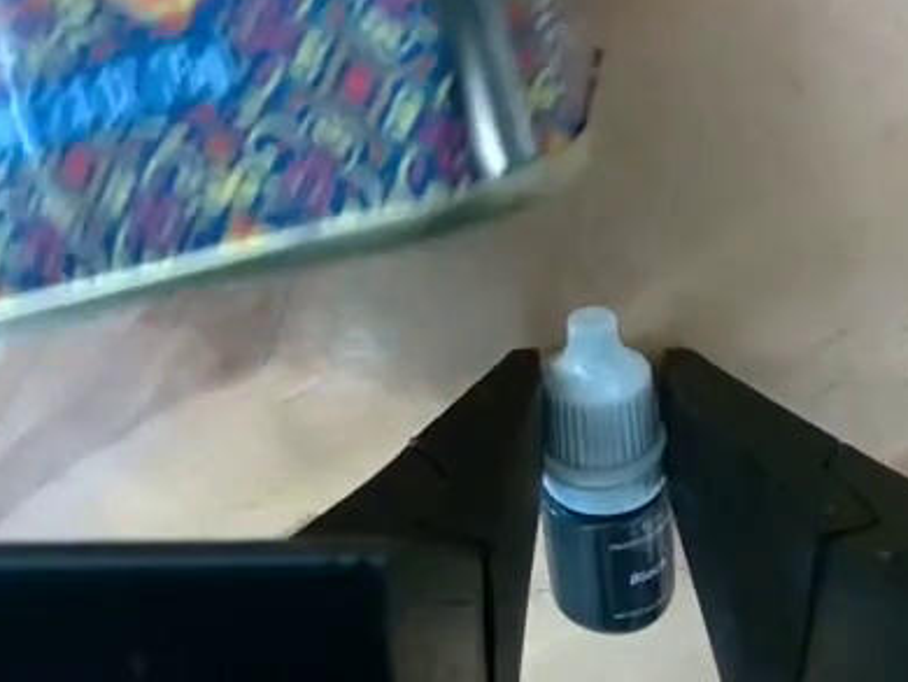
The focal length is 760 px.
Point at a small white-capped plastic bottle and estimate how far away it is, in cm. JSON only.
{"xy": [604, 506], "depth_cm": 9.8}
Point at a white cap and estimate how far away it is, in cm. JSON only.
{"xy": [604, 427], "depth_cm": 9.5}
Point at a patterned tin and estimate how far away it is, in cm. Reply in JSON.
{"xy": [189, 61], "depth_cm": 5.0}
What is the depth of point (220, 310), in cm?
11.3
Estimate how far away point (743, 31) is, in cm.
8.6
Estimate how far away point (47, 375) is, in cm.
12.4
